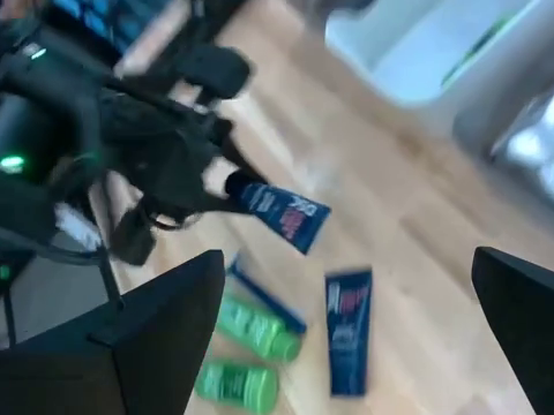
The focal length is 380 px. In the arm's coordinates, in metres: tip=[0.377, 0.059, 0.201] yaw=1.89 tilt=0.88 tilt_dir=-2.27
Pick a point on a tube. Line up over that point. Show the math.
Tube: pixel (347, 286)
Going straight down, the gripper lands at: (489, 316)
Offset right in the image ≈ -0.112 m
Offset up in the image ≈ 0.030 m
Image right, in the arm's axes = (cos(yaw), sin(yaw)) = (cos(1.89), sin(1.89)) = (-0.314, 0.949)
Image up, in the arm's axes = (-sin(yaw), cos(yaw)) = (-0.949, -0.314)
Move = offset right × image right + offset up × image up = -0.112 × (-0.314, 0.949) + 0.030 × (-0.949, -0.314) = (0.007, -0.116) m
Goal = tip + move = (0.377, 0.059) + (0.007, -0.116) = (0.384, -0.057) m
Distance to move = √(0.007² + (-0.116)²) = 0.116 m
Lined up before the move (within 0.02 m)? 0.116 ≥ 0.02, so no
